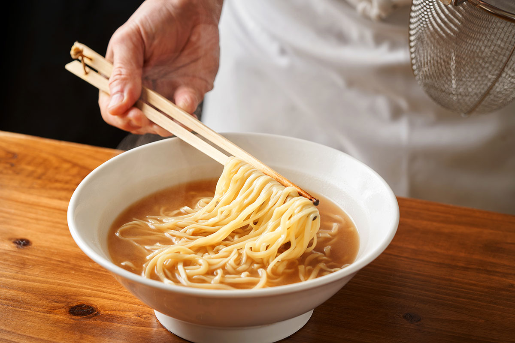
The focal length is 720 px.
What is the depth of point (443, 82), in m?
0.624
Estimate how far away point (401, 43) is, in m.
0.695
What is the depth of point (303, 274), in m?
0.483
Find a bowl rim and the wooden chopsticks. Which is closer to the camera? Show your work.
Bowl rim: pixel (237, 291), depth ≈ 39.7 cm
Wooden chopsticks: pixel (170, 111), depth ≈ 56.1 cm
Compare the depths: 39.7 < 56.1
Closer: bowl rim
